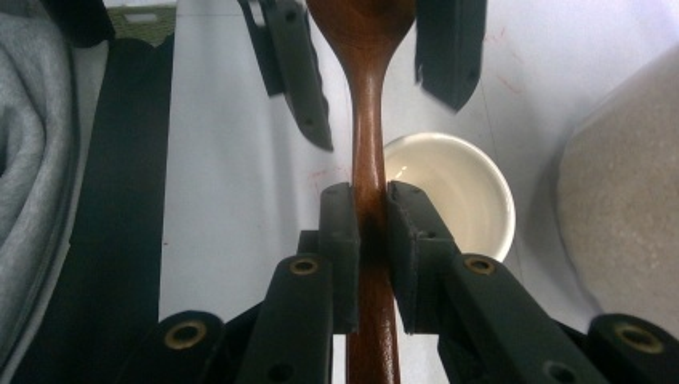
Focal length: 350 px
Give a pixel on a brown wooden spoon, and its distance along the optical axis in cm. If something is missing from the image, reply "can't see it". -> (369, 96), 9.4 cm
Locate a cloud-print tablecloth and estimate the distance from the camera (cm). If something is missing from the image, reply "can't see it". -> can't see it
